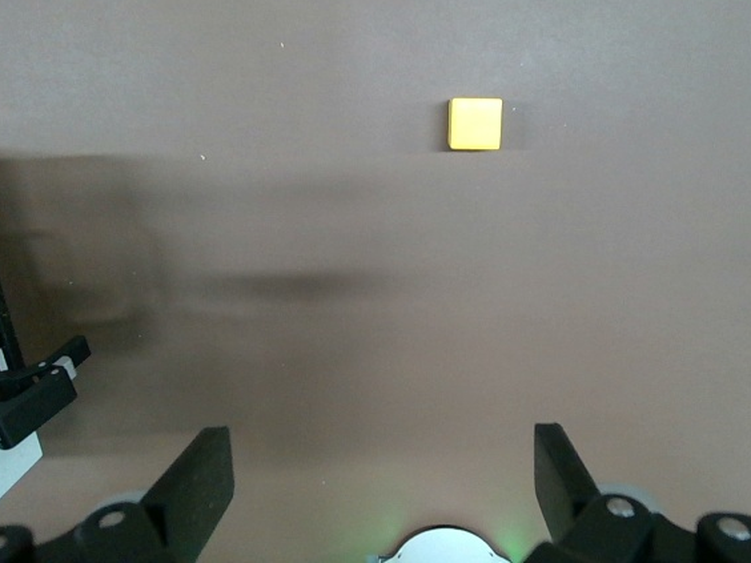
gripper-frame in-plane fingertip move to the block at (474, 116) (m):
right: 0.072, up: 0.147
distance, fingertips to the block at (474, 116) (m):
0.406
